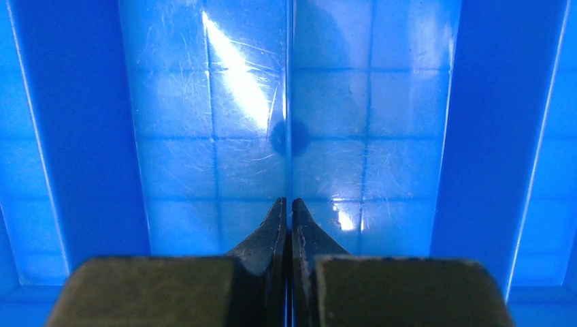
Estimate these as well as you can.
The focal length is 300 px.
| the point at (211, 166) camera distance | 18 centimetres |
| direct distance the point at (211, 166)–the point at (260, 46) | 7 centimetres |
| the point at (232, 210) camera depth | 18 centimetres |
